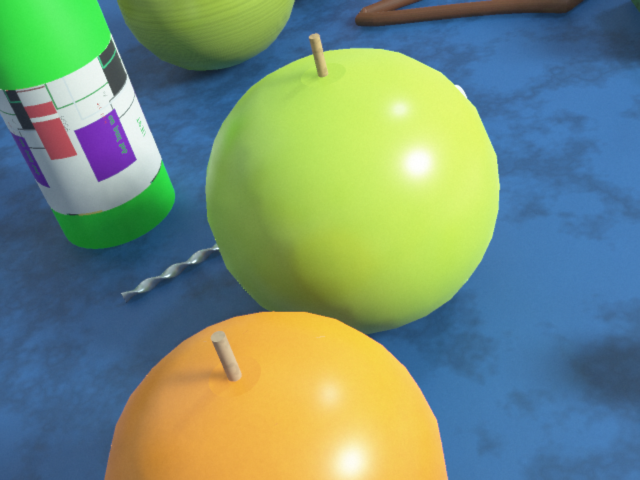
[request] How far from pixel [94, 223] is pixel [370, 256]? I need it in m. Tell me briefly.
[reply] The distance is about 0.129 m.
[request] Is distance camera to pixel [284, 399] smaller than 0.08 m? Yes or no?
[reply] no
[request] Between pixel [494, 217] and pixel [365, 368], which is further from where the shot was taken? Tell me briefly.
[reply] Pixel [494, 217] is farther.
[request] Let me know the depth of pixel [94, 223]. I need it in m. Tell me briefly.
[reply] 0.284 m.
[request] the depth at pixel [155, 372]? I need it in m. Tell me briefly.
[reply] Somewhere near 0.159 m.
[request] Report the point-to-point distance between pixel [155, 372] and pixel [284, 399]. I need it in m. Tell me briefly.
[reply] About 0.030 m apart.
